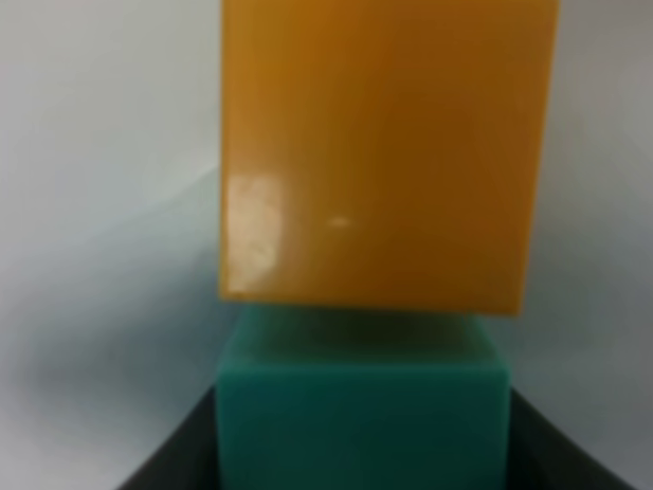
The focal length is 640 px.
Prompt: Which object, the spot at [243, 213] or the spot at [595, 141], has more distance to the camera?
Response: The spot at [595, 141] is more distant.

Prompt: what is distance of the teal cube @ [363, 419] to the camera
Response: It's 92 millimeters away.

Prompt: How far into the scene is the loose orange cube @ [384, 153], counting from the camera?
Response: Approximately 82 millimeters.

